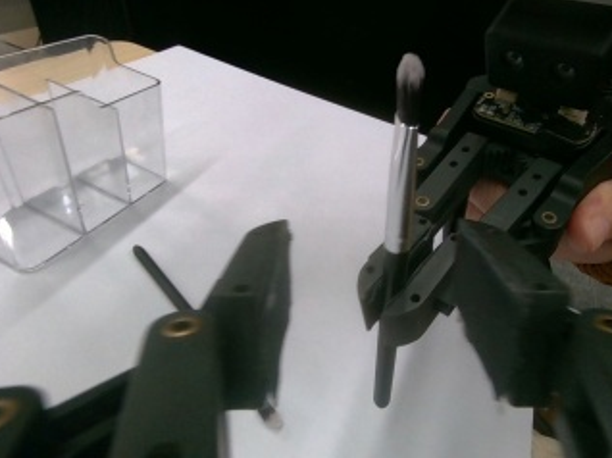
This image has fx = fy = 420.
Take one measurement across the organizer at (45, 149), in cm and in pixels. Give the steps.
Physical span ~ 12.1 cm
Edge pixels: (24, 50), (70, 242)
Apparent span = sqrt((70 - 24)**2 + (242 - 50)**2) = 197 px
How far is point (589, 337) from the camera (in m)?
0.062
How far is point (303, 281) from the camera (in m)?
0.292
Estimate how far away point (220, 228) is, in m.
0.315
